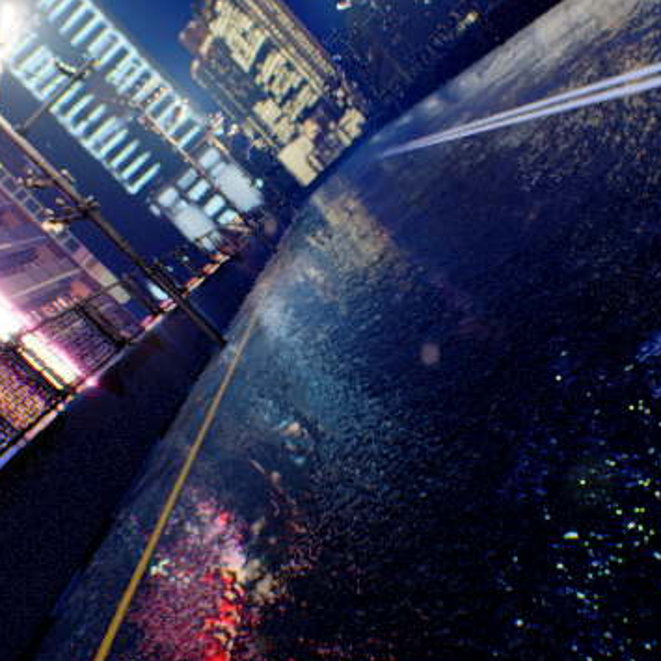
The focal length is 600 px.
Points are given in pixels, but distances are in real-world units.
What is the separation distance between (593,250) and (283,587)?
235 centimetres

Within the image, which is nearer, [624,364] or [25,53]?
[624,364]

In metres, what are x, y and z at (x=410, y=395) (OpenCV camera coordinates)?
(0.48, 0.37, 3.56)

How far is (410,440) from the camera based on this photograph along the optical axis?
3126 millimetres

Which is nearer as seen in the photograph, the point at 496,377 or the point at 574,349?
the point at 574,349

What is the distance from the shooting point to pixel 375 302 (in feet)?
19.6

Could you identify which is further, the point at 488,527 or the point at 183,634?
the point at 183,634

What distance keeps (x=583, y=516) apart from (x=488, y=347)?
1.47m

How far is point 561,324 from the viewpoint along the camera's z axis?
112 inches

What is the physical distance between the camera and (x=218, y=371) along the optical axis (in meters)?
10.6

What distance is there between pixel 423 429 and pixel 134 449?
264 inches

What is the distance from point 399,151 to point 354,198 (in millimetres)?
2893

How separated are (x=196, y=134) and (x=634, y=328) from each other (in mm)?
79456

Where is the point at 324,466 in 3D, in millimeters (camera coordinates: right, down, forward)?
(-27, 810, 3720)

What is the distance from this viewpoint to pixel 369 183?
1873 cm

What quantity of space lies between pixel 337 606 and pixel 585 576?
1131 mm

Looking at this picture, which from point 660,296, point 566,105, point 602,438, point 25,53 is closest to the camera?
point 602,438

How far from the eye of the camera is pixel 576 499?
195 centimetres

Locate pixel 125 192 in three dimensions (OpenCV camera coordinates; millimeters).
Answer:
(-26686, -18322, 77131)

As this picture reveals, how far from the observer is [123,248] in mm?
12510

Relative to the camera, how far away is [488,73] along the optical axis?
1769 centimetres

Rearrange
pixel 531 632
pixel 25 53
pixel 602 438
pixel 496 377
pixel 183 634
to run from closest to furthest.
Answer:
pixel 531 632 → pixel 602 438 → pixel 496 377 → pixel 183 634 → pixel 25 53

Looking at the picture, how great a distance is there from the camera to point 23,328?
29.1m
